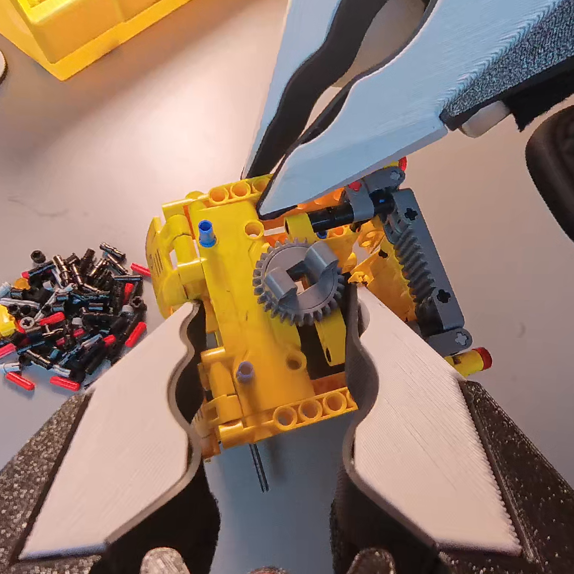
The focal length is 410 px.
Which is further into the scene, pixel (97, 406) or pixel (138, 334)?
pixel (138, 334)
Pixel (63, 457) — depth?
7.1 cm
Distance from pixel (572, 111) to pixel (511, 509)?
32.2 cm
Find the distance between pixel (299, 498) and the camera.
19.3 cm
